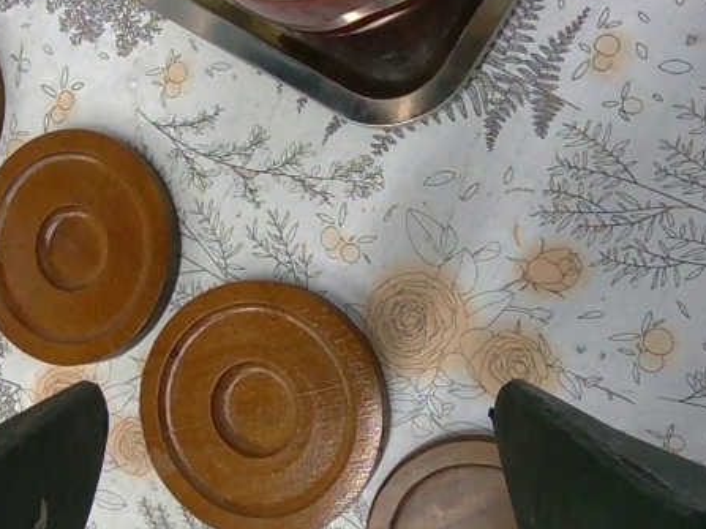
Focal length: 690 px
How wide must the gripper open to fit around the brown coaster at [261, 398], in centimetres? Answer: 10.8 cm
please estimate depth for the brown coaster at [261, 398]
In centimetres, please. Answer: 29.0 cm
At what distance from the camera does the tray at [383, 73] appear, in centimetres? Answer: 27.3 cm
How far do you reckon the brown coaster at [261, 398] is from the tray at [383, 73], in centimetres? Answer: 14.2 cm
